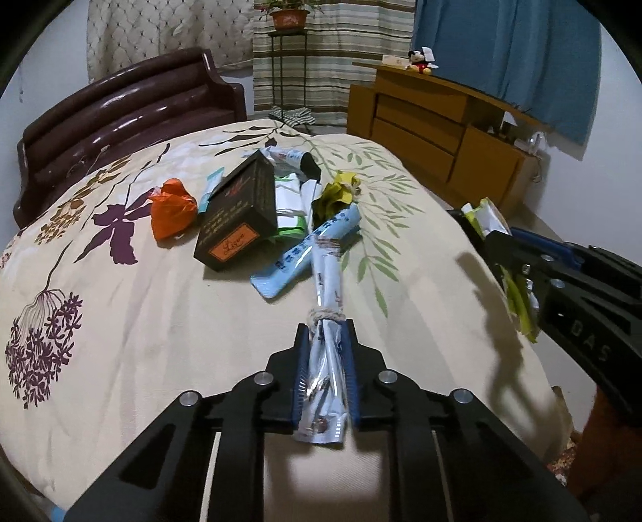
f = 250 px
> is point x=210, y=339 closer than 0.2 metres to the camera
yep
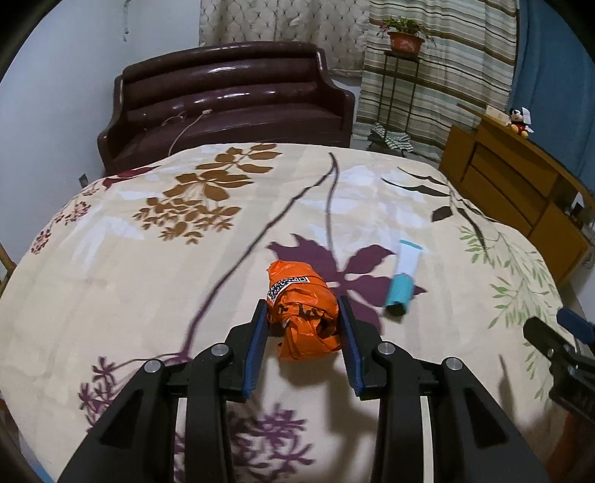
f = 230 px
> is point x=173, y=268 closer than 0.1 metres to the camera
nope
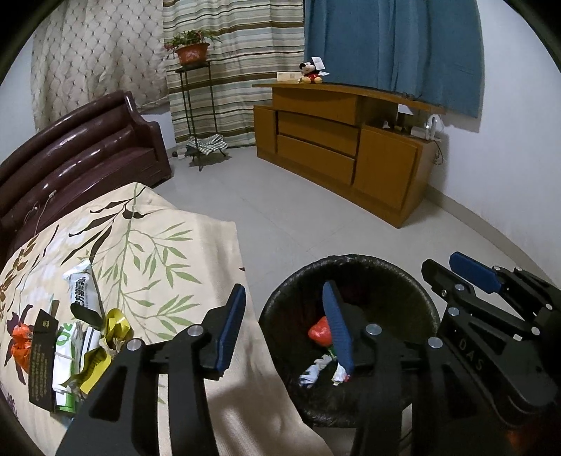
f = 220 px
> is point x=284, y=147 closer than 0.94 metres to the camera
nope
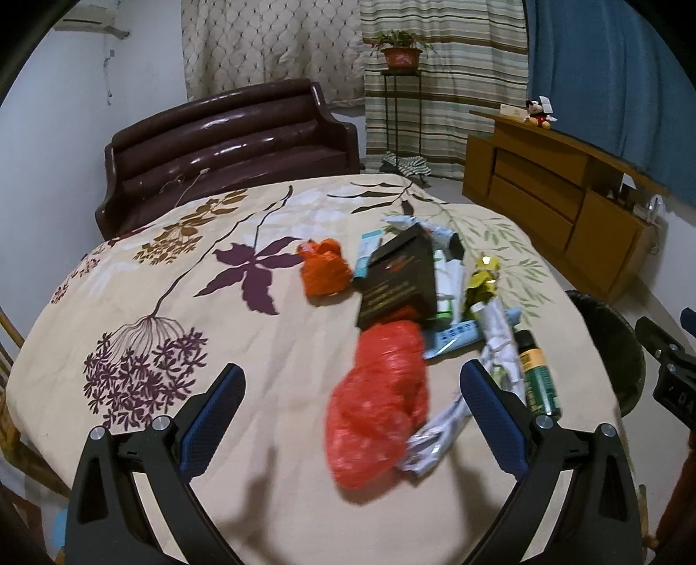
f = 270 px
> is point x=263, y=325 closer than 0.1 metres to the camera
nope
